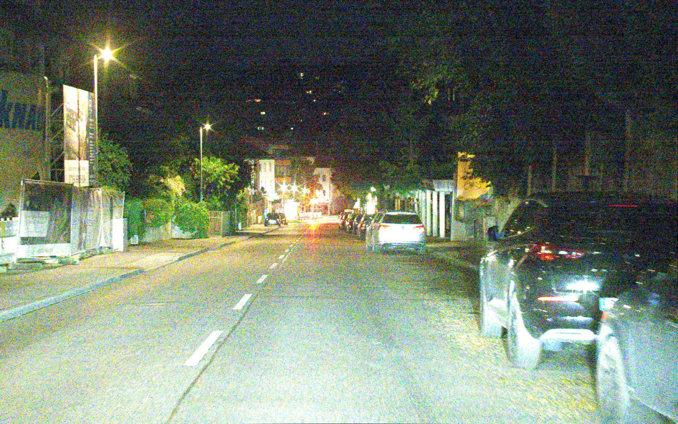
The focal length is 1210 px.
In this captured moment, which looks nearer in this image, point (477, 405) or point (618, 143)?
point (477, 405)

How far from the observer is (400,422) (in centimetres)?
827

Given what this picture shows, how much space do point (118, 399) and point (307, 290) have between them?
39.0ft

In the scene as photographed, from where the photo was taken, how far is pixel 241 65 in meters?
72.8

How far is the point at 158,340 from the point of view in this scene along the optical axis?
13554mm

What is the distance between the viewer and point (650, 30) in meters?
17.6

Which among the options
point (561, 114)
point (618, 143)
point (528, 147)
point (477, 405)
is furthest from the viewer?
point (528, 147)

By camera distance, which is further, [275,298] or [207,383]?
[275,298]

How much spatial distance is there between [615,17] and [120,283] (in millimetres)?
11042

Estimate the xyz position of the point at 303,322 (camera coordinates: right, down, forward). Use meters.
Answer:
(-0.42, 1.44, 15.29)

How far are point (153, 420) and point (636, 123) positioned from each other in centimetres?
1803

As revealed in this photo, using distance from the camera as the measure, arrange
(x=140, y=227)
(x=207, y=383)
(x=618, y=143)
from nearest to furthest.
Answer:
(x=207, y=383) → (x=618, y=143) → (x=140, y=227)

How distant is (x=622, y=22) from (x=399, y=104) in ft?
169

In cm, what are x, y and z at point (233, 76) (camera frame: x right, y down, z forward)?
(-621, -782, 7259)

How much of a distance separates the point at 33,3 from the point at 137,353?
45890mm

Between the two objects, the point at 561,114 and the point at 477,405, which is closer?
the point at 477,405

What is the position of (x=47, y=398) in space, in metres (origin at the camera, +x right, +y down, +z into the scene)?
(-2.25, 1.47, 9.42)

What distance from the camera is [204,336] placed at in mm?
13786

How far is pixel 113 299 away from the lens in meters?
20.1

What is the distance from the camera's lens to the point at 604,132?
27.8 m

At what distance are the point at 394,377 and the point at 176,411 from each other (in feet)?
7.98

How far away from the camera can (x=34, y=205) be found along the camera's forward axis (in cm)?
3174

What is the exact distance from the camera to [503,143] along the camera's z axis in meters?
37.0
